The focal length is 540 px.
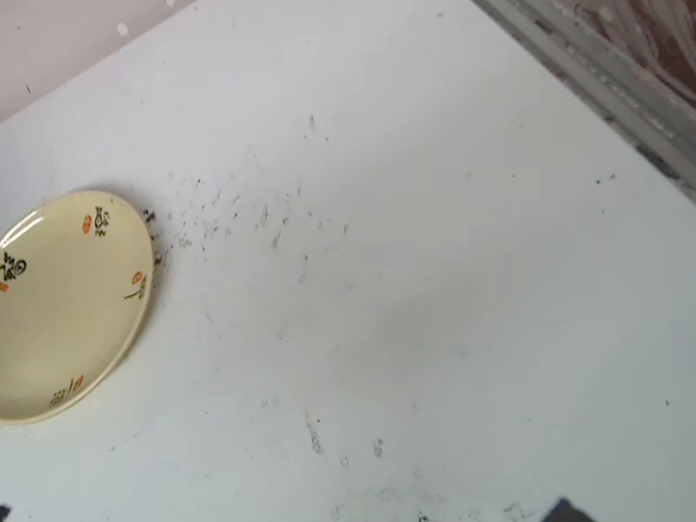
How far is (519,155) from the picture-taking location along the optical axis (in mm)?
322

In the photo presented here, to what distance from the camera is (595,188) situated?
0.304m

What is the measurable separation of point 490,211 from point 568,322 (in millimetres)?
69

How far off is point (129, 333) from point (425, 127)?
22.0 cm

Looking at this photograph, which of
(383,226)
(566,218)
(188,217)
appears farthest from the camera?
(188,217)

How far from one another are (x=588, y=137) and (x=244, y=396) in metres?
0.234

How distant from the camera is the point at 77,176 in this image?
0.399 m

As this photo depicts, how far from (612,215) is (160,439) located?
265mm

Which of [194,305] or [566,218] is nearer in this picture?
[566,218]

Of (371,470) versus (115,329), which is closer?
(371,470)

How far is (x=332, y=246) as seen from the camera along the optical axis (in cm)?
32.4

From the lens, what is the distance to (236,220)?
1.138ft

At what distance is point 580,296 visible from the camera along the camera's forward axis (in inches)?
11.12

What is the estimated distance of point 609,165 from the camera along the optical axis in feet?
1.009

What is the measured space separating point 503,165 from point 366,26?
153mm

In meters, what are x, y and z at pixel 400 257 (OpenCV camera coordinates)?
(0.028, -0.003, 0.311)

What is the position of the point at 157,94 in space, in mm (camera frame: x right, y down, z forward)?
(-155, -127, 417)

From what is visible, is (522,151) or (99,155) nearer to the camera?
(522,151)

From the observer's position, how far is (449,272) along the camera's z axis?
0.990ft

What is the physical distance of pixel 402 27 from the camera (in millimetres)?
385

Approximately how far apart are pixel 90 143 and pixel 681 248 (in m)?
0.397

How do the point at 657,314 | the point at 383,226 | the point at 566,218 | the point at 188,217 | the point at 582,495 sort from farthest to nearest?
the point at 188,217 > the point at 383,226 > the point at 566,218 > the point at 657,314 > the point at 582,495

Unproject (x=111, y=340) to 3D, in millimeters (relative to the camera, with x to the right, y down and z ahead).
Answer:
(-149, 46, 326)
